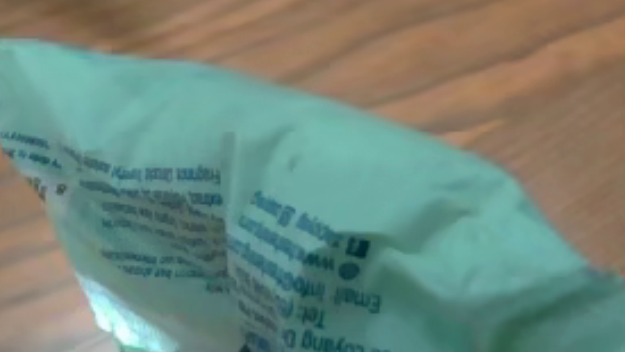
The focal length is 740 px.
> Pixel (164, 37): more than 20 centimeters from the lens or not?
yep
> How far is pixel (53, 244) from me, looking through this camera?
25.2 centimeters
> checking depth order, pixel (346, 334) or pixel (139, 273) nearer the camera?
pixel (346, 334)
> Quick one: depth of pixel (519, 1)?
29.2 centimeters
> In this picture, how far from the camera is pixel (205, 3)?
25.9 centimeters
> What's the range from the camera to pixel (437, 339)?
7.2 centimeters
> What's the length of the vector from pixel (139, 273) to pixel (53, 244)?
15.0 centimeters
